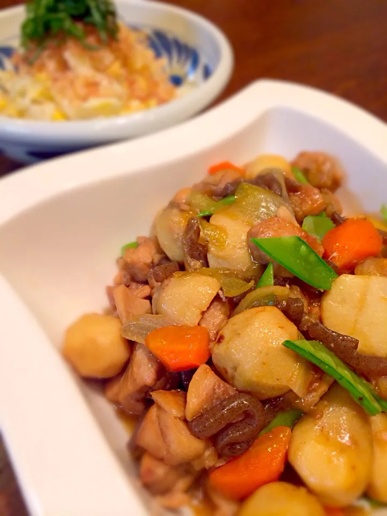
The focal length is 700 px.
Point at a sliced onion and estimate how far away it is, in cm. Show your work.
Pixel: (262, 298)
Edge pixels: (232, 313), (288, 289)
Size in the image = √((288 - 232)² + (313 - 289)²) = 61 px
True size ≈ 2.4 cm
Depth = focal length × true size / size in the image = 700 × 2.4 / 61 = 27.5 cm
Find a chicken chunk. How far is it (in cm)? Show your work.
Pixel: (135, 380)
Edge pixels: (121, 407), (151, 353)
Size in the image = √((151 - 121)² + (407 - 353)²) = 62 px
True size ≈ 2.5 cm
Depth = focal length × true size / size in the image = 700 × 2.5 / 62 = 28.2 cm
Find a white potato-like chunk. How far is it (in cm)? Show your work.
Pixel: (334, 449)
Edge pixels: (334, 385), (334, 506)
Size in the image = 506 - 385 = 121 px
True size ≈ 4.5 cm
Depth = focal length × true size / size in the image = 700 × 4.5 / 121 = 26.0 cm
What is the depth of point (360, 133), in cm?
36.7
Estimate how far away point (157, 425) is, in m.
0.27
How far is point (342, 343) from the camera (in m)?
0.27
